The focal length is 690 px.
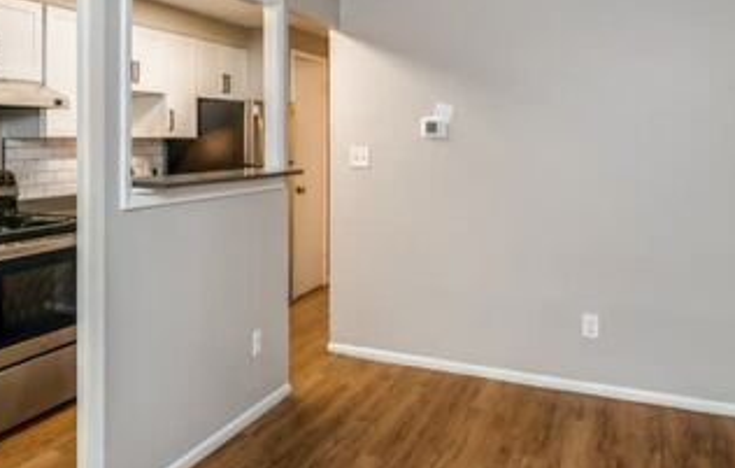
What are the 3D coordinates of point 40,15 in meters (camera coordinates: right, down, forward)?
(-1.75, -1.16, 3.38)

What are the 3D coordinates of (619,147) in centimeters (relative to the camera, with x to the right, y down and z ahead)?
(133, -48, 389)

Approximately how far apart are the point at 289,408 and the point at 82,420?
137cm

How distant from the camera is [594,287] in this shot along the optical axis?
404 centimetres

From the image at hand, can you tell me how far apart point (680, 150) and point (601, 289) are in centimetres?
85

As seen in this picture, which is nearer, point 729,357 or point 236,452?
point 236,452

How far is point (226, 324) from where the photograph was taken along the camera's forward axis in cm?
321

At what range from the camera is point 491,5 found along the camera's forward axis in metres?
4.01

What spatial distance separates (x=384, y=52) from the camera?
4.25m

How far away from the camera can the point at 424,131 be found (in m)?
4.19

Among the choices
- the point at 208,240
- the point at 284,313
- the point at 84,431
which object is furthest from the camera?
the point at 284,313

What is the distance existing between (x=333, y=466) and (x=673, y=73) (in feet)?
8.52

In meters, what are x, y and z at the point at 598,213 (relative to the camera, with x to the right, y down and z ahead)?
(1.23, -0.14, 3.97)

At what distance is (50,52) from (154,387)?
192 centimetres

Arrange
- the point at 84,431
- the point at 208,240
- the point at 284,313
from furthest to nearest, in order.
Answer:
the point at 284,313 → the point at 208,240 → the point at 84,431

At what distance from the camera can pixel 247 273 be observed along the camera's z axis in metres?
3.36

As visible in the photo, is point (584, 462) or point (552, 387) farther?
point (552, 387)

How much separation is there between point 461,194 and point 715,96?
4.53 ft

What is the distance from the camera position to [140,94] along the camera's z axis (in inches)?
168

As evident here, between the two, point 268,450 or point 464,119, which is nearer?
point 268,450

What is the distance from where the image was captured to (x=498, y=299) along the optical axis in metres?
4.21

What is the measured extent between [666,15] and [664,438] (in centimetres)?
209

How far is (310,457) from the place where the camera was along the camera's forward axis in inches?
124
